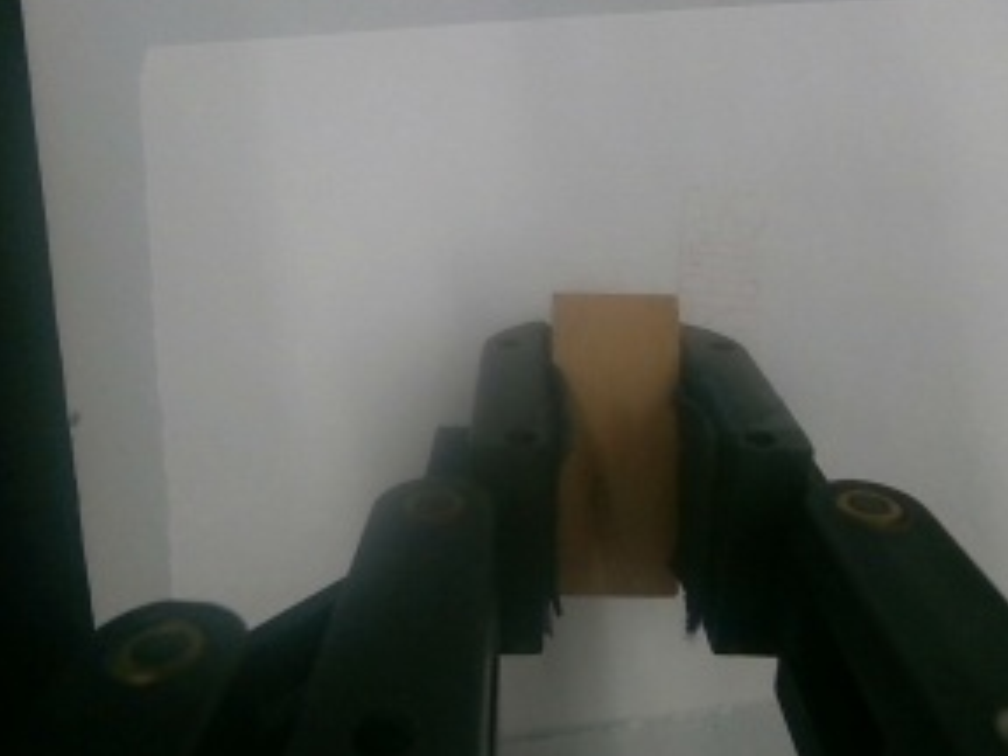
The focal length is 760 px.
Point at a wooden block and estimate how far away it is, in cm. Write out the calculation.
Pixel: (614, 330)
Edge pixels: (616, 295), (616, 593)
Span in the image = 593 - 295 = 298 px
Actual span ≈ 3.5 cm
Distance = focal length × actual span / span in the image = 760 × 3.5 / 298 = 8.9 cm
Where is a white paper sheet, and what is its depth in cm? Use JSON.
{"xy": [810, 166], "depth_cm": 11.7}
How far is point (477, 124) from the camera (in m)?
0.115
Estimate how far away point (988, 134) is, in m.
0.119
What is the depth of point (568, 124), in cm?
11.6
